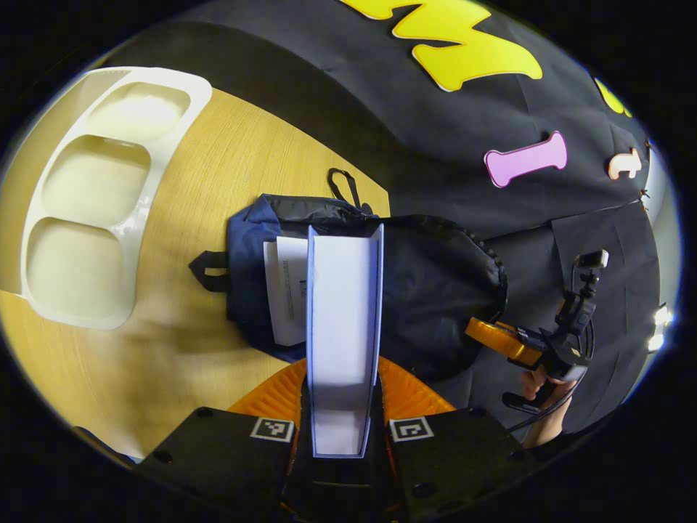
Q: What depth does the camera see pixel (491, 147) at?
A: Estimated at 428 millimetres.
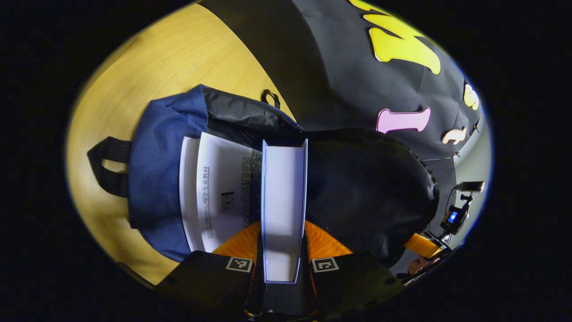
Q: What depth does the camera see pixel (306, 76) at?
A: Estimated at 347 millimetres.
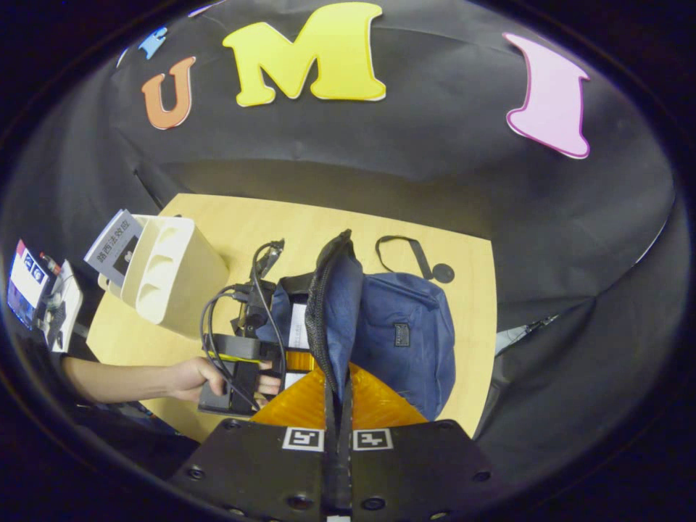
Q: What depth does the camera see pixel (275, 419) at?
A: Estimated at 74 millimetres.
